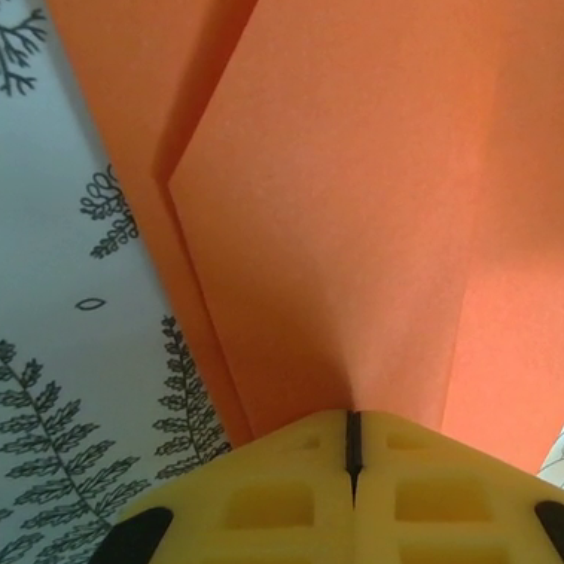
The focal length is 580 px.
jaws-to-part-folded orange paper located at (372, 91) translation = right by 0.00 meters / up by 0.05 meters / forward by 0.01 meters
